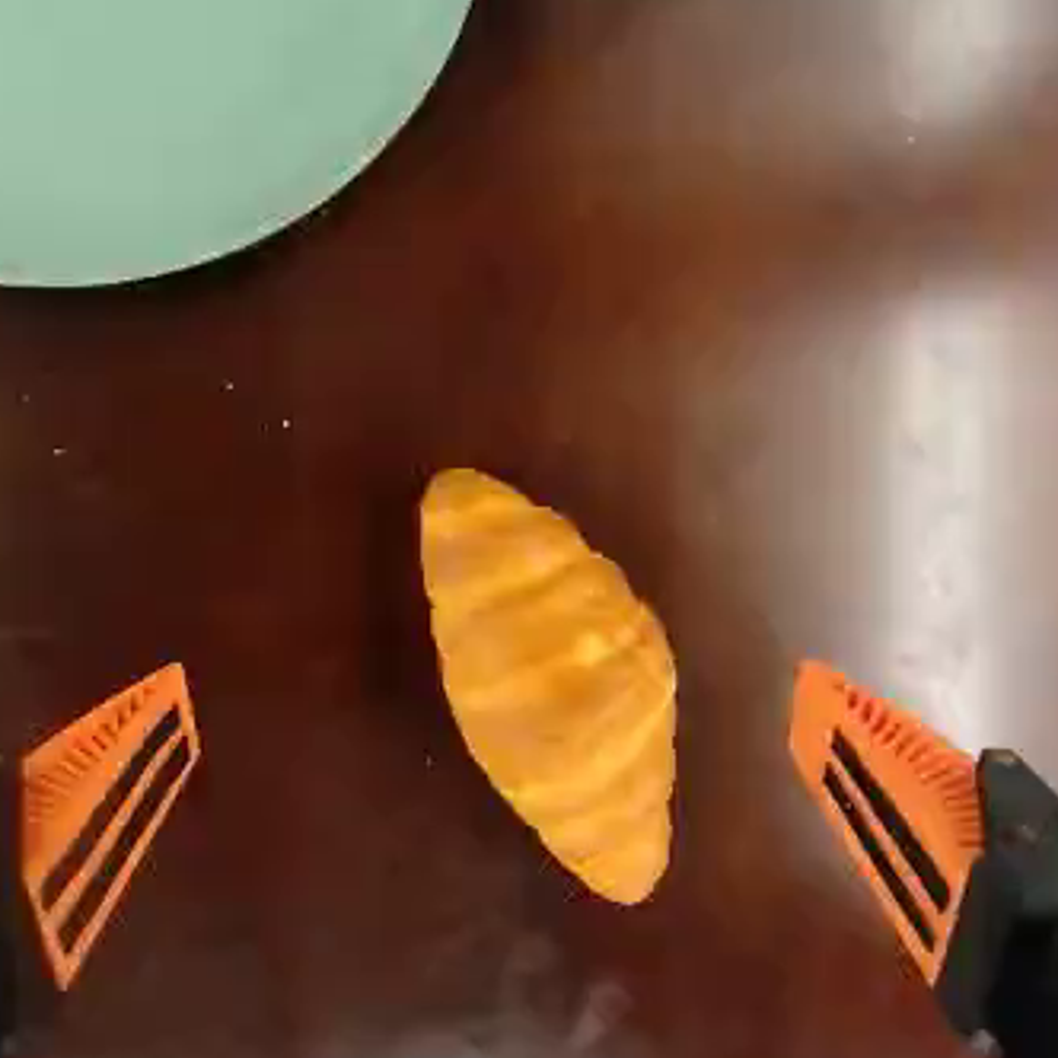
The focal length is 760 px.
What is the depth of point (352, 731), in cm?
24.6
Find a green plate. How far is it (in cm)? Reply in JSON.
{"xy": [39, 7], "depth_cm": 21.6}
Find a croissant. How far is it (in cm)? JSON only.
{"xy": [559, 667], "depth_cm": 21.0}
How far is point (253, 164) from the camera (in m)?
0.223
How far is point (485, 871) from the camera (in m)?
0.256
